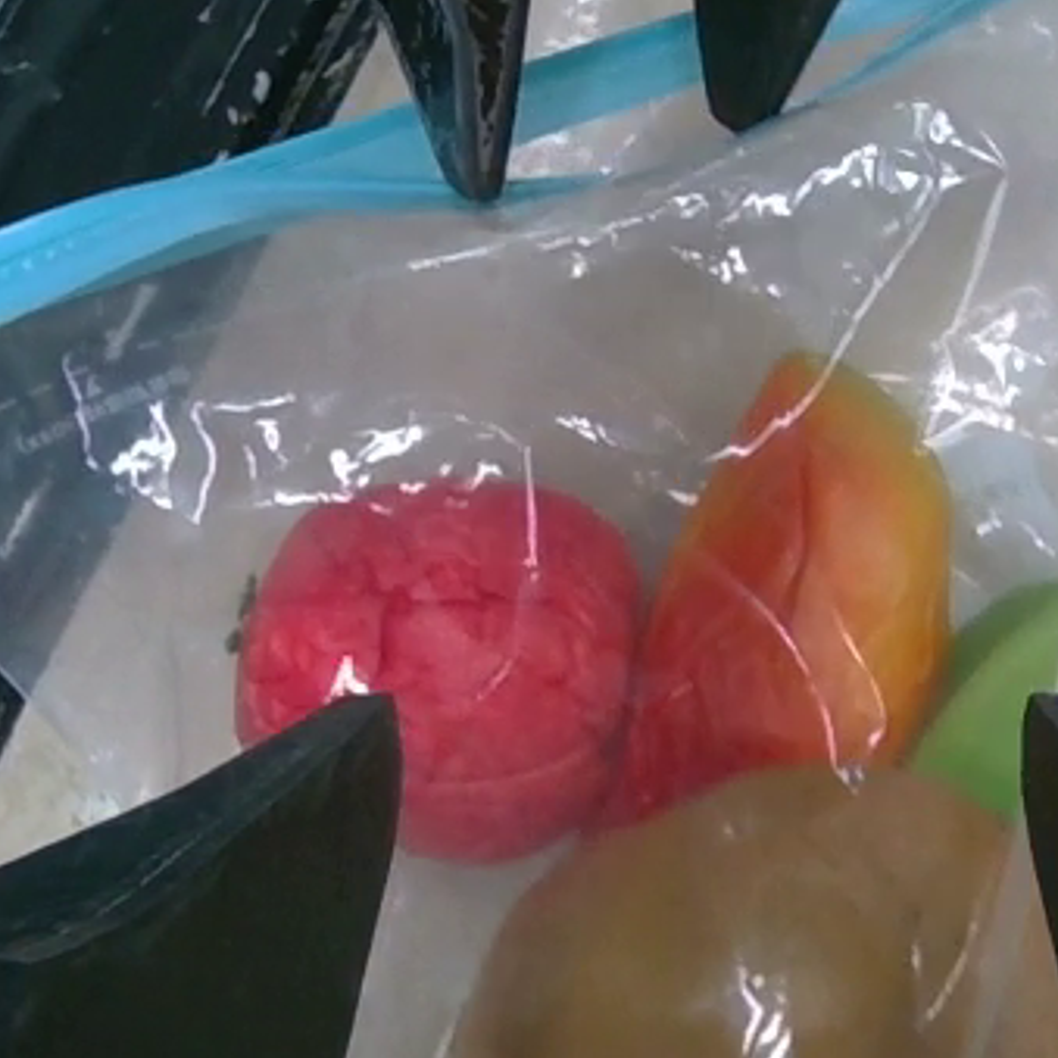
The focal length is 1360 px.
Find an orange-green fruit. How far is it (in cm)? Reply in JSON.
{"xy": [791, 641], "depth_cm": 21.9}
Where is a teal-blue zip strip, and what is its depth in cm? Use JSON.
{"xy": [351, 170], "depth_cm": 20.1}
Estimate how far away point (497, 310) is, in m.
0.28
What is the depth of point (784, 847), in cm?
17.4
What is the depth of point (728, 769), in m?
0.21
